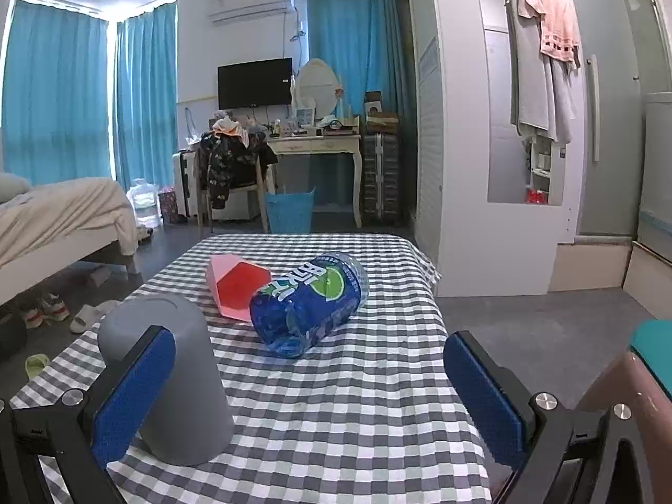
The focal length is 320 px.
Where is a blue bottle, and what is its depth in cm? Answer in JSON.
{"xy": [304, 304], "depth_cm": 27.1}
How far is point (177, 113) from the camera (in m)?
3.047
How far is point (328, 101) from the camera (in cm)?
262.0
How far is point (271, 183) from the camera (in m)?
2.577
